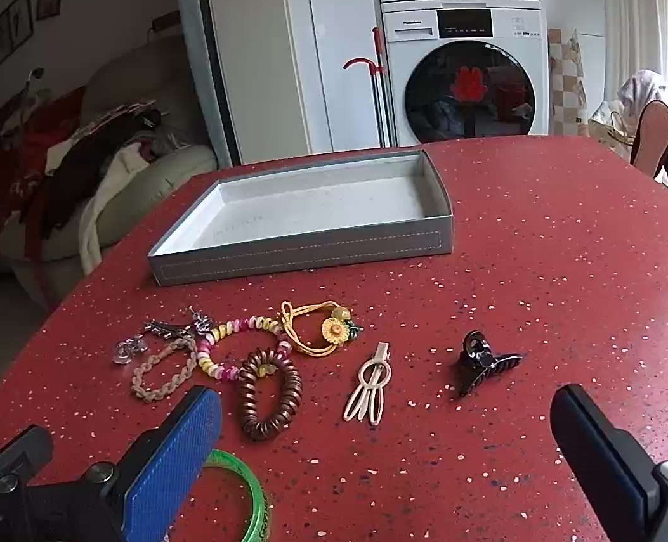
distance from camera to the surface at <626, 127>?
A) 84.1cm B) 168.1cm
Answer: A
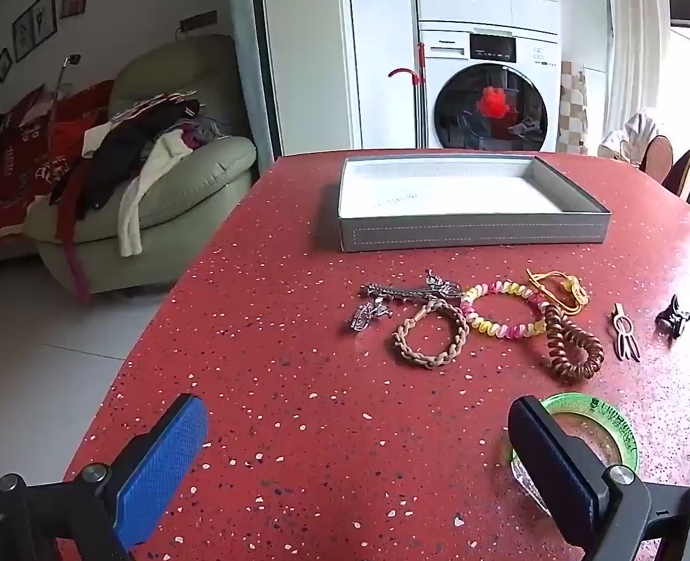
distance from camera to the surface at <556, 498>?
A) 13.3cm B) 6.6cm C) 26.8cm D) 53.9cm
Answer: B
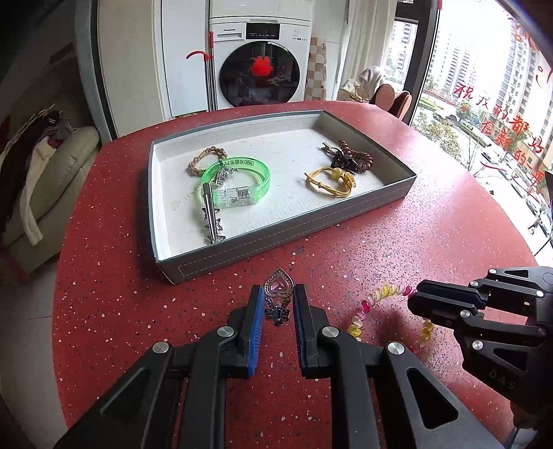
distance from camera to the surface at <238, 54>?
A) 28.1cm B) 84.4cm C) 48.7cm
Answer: B
